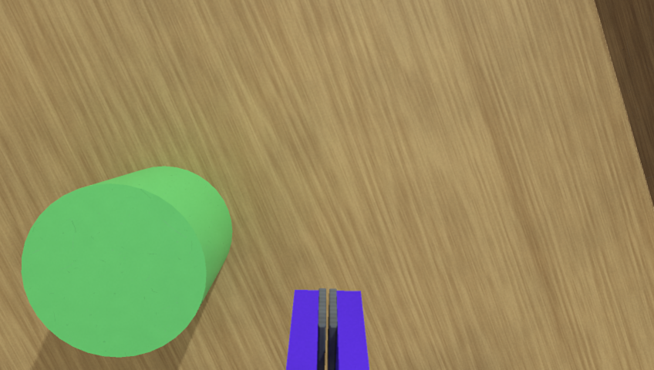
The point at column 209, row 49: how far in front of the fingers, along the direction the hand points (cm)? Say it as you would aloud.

Eight centimetres.

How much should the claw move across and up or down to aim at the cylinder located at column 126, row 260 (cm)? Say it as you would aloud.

Left six centimetres; up two centimetres.

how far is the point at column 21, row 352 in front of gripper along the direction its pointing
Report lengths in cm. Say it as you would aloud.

Four centimetres.

